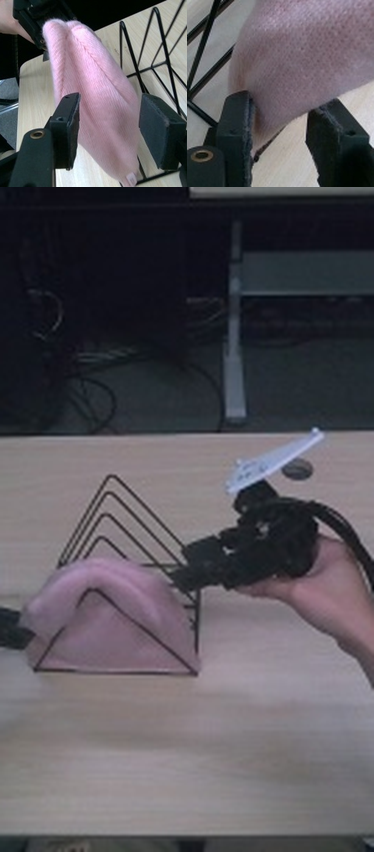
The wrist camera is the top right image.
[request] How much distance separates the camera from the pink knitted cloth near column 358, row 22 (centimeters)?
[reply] Approximately 6.5 centimetres
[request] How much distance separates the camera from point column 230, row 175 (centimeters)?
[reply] Approximately 7.4 centimetres
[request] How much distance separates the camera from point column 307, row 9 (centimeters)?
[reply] Approximately 7.4 centimetres
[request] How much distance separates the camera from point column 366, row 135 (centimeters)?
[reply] Approximately 7.7 centimetres
